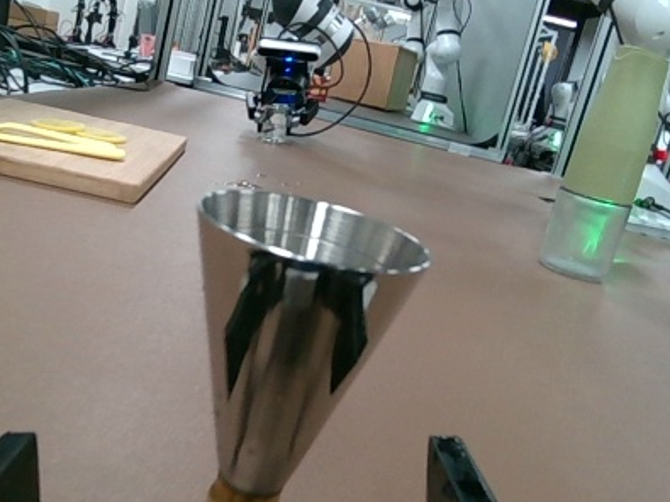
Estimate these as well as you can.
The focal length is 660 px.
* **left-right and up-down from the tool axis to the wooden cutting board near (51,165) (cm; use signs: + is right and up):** -18.0, 5.6
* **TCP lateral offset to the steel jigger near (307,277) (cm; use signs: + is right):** 1.5
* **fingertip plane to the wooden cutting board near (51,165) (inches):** 15.4
